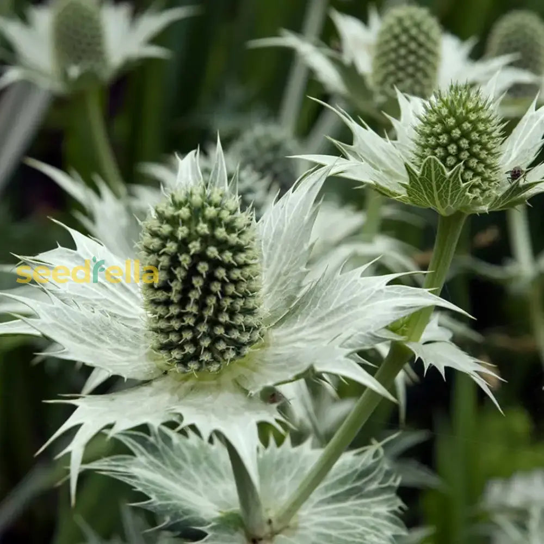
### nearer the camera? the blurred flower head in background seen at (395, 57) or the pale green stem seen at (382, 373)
From the camera's viewpoint, the closer of the blurred flower head in background seen at (395, 57) and the pale green stem seen at (382, 373) is the pale green stem.

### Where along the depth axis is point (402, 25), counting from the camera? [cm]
Point (402, 25) appears at a camera distance of 29.2 cm.

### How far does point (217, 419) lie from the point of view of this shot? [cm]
In camera coordinates, point (217, 419) has a depth of 18.3 cm.

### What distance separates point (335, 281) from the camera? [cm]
From where the picture was taken, point (335, 281) is about 19.2 cm away.

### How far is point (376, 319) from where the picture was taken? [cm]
From where the picture was taken, point (376, 319) is about 18.1 cm away.

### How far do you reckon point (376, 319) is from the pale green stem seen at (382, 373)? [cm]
Point (376, 319) and the pale green stem seen at (382, 373) sit about 2.2 cm from each other.

